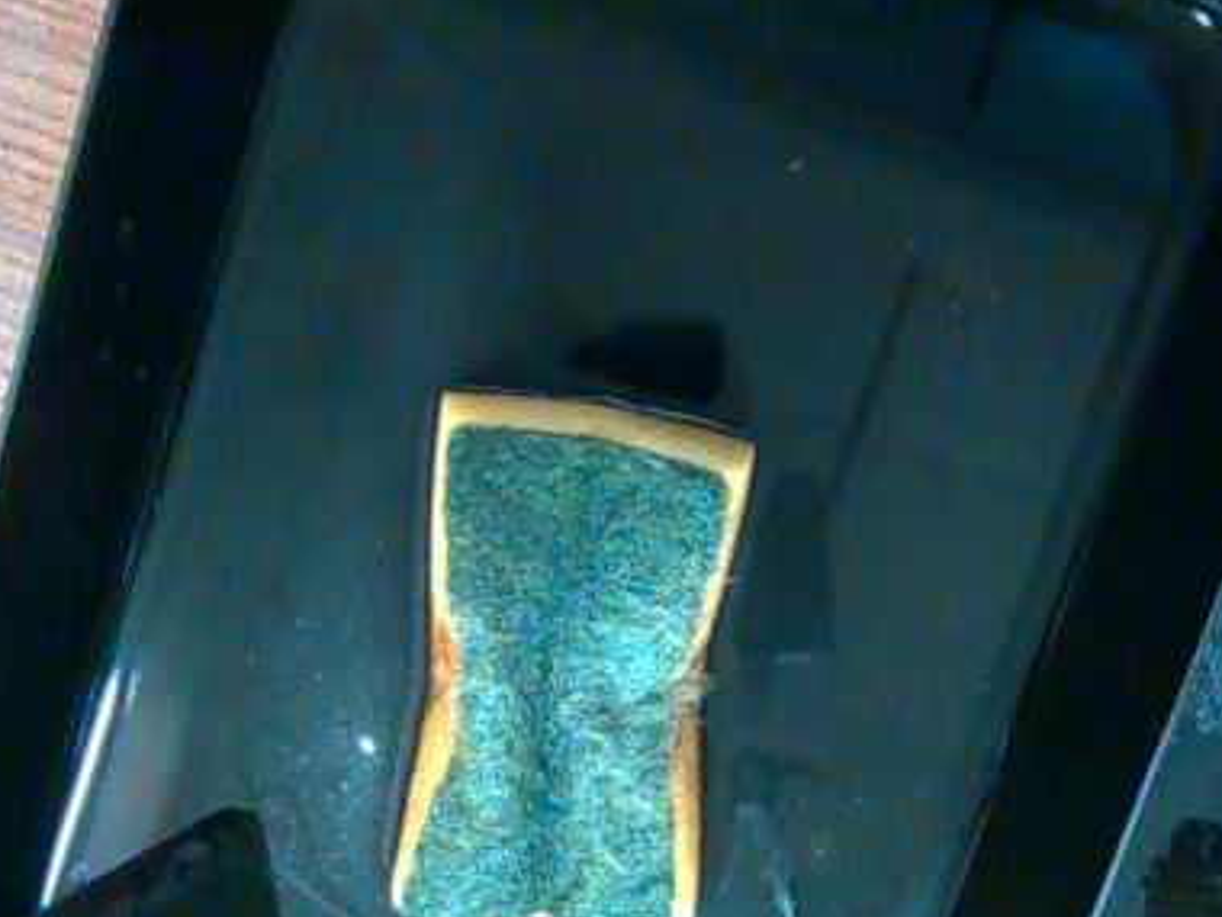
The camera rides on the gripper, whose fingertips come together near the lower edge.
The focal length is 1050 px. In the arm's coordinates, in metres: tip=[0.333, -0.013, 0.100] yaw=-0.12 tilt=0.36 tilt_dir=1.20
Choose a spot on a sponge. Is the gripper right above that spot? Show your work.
Sponge: pixel (570, 670)
Going straight down, the gripper lands at: (666, 652)
Error right in the picture ≈ -0.017 m
Error up in the picture ≈ -0.003 m
Picture right, in the arm's axes = (cos(yaw), sin(yaw)) = (cos(-0.12), sin(-0.12)) = (0.993, -0.120)
Picture up, in the arm's axes = (-sin(yaw), cos(yaw)) = (0.120, 0.993)
Move = error right × picture right + error up × picture up = -0.017 × (0.993, -0.120) + (-0.003) × (0.120, 0.993) = (-0.017, -0.001) m
New position = tip + move = (0.333, -0.013) + (-0.017, -0.001) = (0.316, -0.014) m
Distance to move = √((-0.017)² + (-0.001)²) = 0.017 m
Lined up (within 0.02 m)? 0.017 < 0.02, so yes
